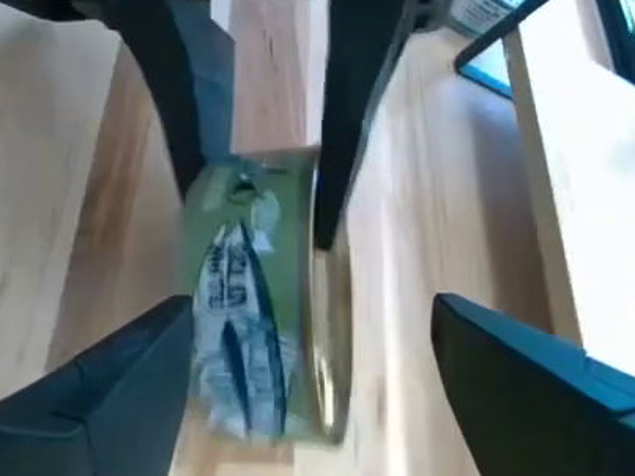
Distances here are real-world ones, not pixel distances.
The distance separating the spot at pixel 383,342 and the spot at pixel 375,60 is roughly 13.4 cm.
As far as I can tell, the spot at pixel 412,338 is 23.3 cm from the camera.
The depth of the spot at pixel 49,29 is 17.8 cm.
